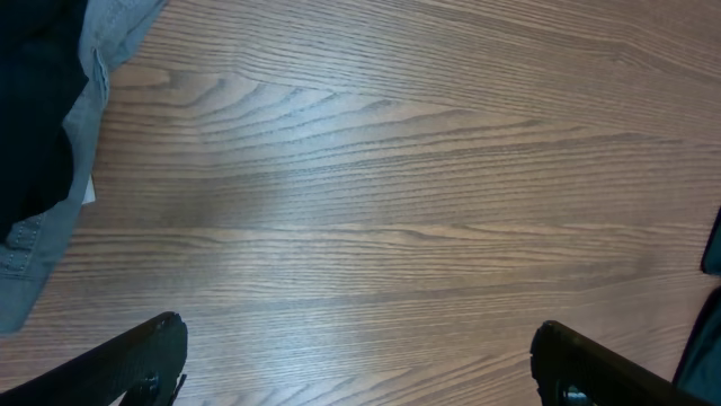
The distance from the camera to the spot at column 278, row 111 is 30.9 centimetres.
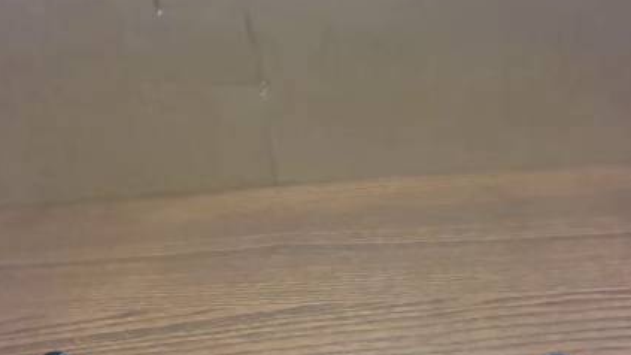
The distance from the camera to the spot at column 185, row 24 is 56.2 centimetres.
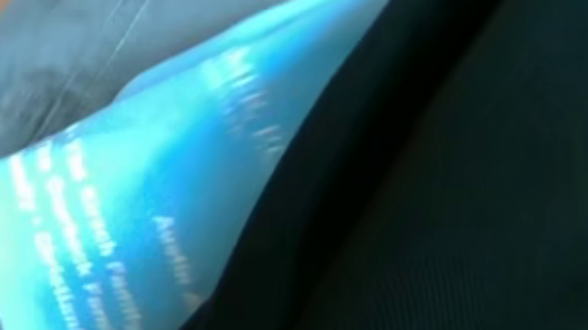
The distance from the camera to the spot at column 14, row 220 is 17.7 centimetres.
